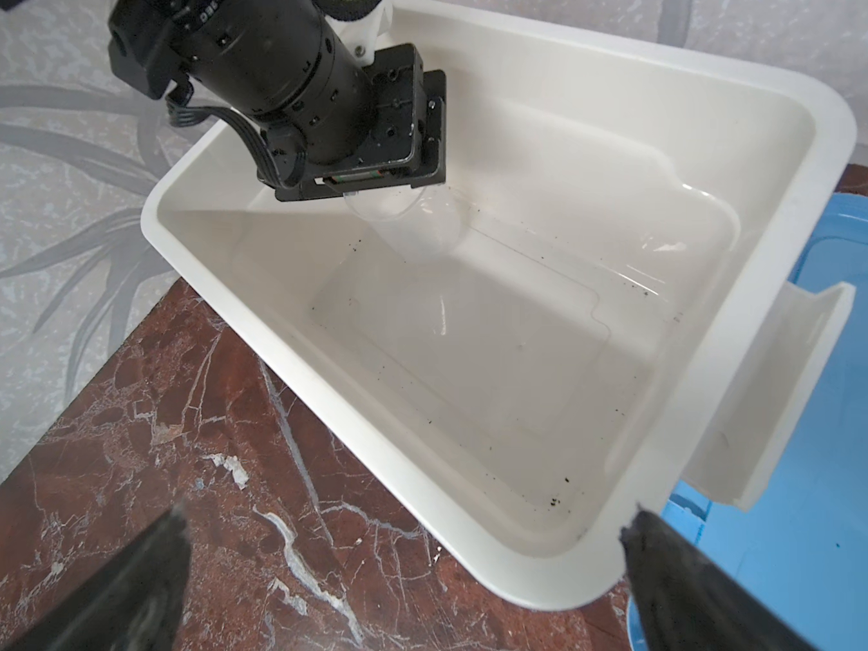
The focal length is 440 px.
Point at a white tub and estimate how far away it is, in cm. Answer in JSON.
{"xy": [531, 376], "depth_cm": 33.3}
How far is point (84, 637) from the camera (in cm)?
6.4
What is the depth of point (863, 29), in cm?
30.8
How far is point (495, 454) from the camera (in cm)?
31.7
